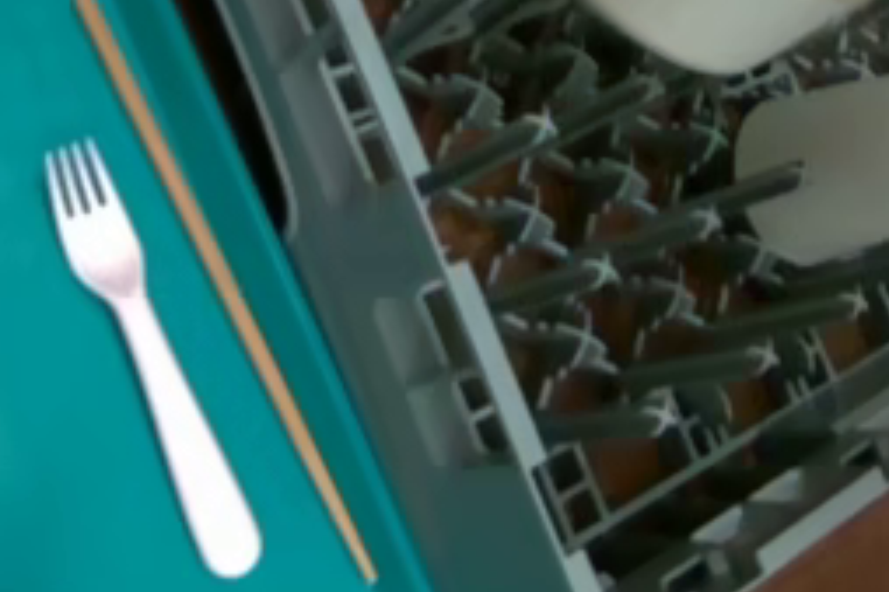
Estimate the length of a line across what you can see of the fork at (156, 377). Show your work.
Real size ≈ 16.1 cm
Opposite edges: (61, 148), (238, 575)
Size in the image = √((238 - 61)² + (575 - 148)²) = 462 px
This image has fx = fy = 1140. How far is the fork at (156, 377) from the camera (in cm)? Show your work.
Distance = focal length × real size / size in the image = 1140 × 16.1 / 462 = 39.7 cm
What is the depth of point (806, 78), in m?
0.547
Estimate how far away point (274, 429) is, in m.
0.417
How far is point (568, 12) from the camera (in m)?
0.492
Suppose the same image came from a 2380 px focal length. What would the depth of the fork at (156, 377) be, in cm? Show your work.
Distance = focal length × real size / size in the image = 2380 × 16.1 / 462 = 82.9 cm
